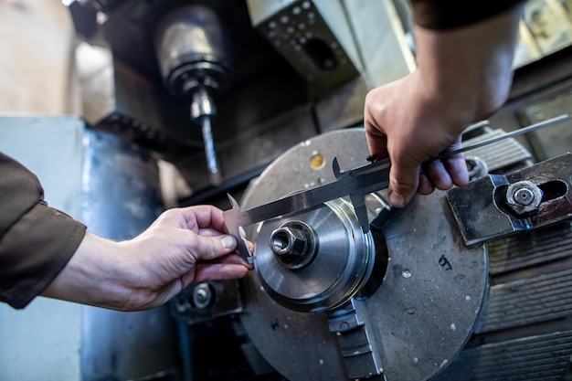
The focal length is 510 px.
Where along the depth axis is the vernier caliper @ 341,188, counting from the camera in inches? 16.2 inches
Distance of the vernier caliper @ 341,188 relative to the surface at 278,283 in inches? 3.9 inches
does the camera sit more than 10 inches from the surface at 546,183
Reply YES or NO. YES
